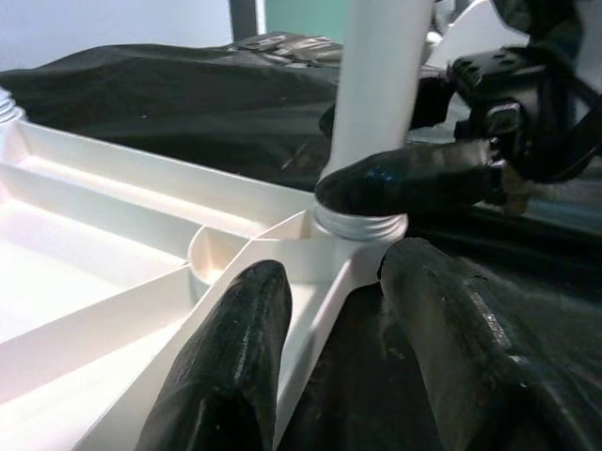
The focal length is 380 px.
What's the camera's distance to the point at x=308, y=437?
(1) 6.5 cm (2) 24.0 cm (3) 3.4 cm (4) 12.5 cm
4
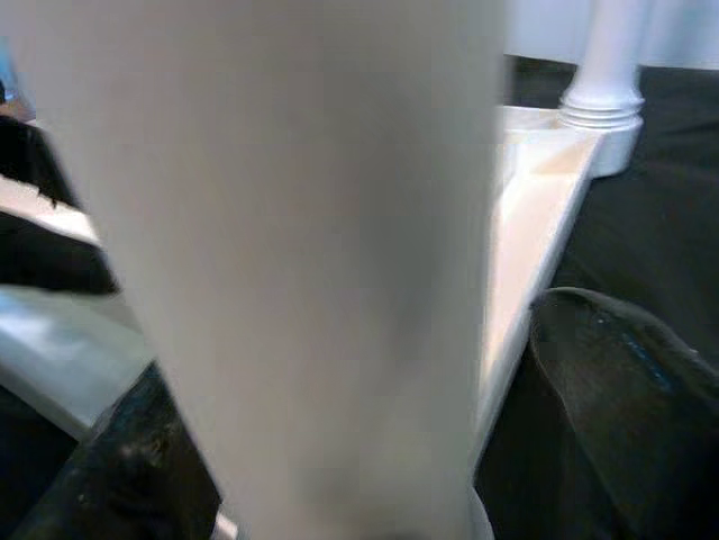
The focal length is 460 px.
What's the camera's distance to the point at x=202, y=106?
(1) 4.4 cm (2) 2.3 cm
1
